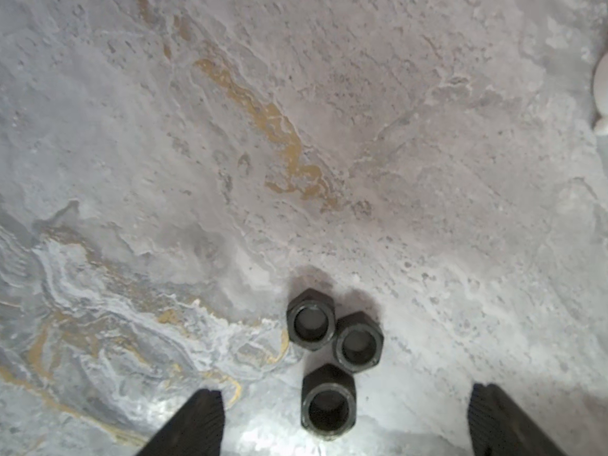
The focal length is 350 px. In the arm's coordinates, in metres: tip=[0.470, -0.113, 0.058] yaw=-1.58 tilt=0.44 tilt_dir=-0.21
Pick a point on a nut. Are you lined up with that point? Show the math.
Nut: pixel (329, 386)
Going straight down, the gripper lands at: (338, 343)
Gap right in the picture ≈ -0.003 m
Gap up in the picture ≈ -0.015 m
Picture right, in the arm's axes = (cos(yaw), sin(yaw)) = (cos(-1.58), sin(-1.58)) = (-0.009, -1.000)
Picture up, in the arm's axes = (-sin(yaw), cos(yaw)) = (1.000, -0.009)
Move = gap right × picture right + gap up × picture up = -0.003 × (-0.009, -1.000) + (-0.015) × (1.000, -0.009) = (-0.015, 0.003) m
Target = tip + move = (0.470, -0.113) + (-0.015, 0.003) = (0.455, -0.110) m
Length of the move = √((-0.015)² + 0.003²) = 0.015 m
Lined up (within 0.02 m)? 0.015 < 0.02, so yes
